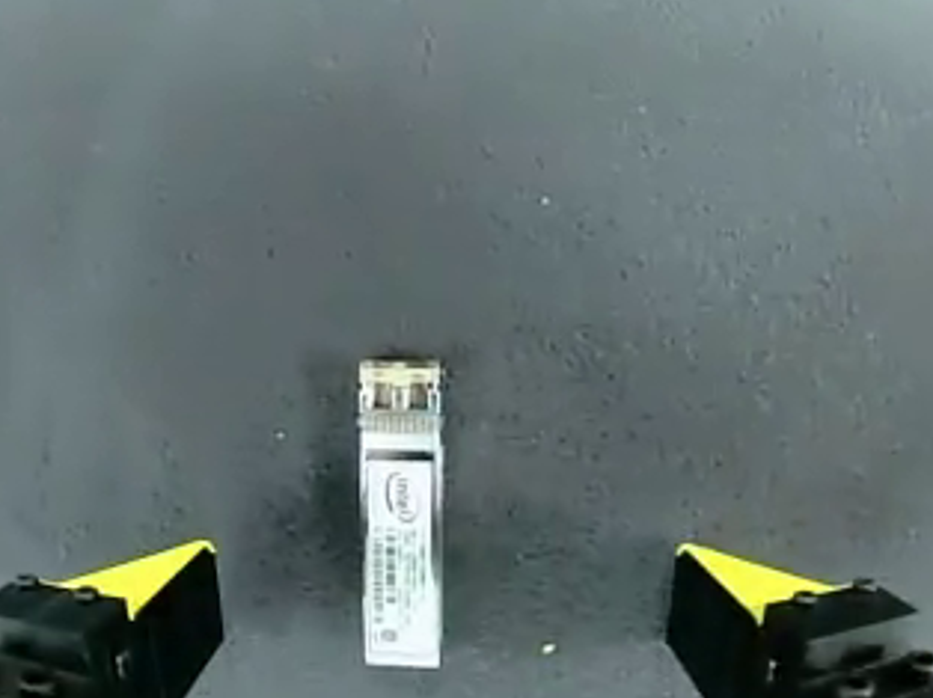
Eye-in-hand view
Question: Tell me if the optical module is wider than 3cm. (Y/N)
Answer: N.

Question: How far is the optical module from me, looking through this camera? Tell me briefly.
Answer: 10cm or so.

